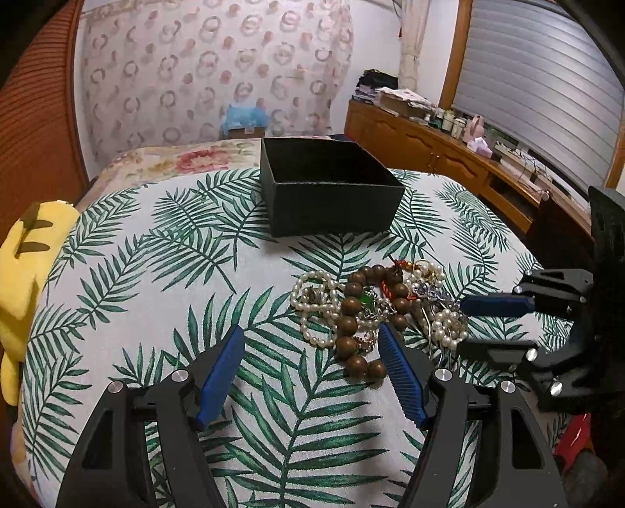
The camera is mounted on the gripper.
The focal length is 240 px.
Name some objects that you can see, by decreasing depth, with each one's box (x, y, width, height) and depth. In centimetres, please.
- wooden cabinet: [345, 103, 28, 50]; 189.1 cm
- wooden cabinet: [366, 114, 39, 54]; 164.9 cm
- blue plastic bag: [221, 104, 48, 32]; 163.4 cm
- wooden cabinet: [398, 125, 44, 47]; 138.7 cm
- wooden cabinet: [433, 147, 56, 47]; 118.8 cm
- pink bottle: [462, 115, 23, 29]; 113.0 cm
- black open box: [260, 138, 144, 99]; 18.8 cm
- white pearl bracelet: [289, 270, 55, 78]; 16.4 cm

